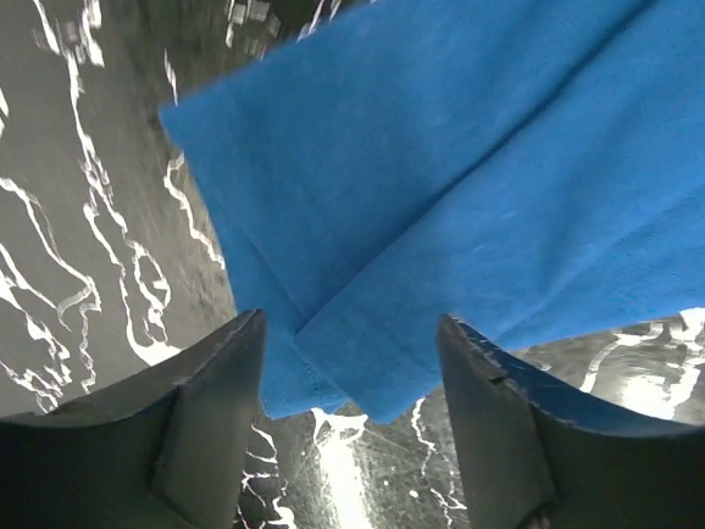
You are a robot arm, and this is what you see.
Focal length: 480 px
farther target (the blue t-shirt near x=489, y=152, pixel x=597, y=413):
The blue t-shirt near x=489, y=152.
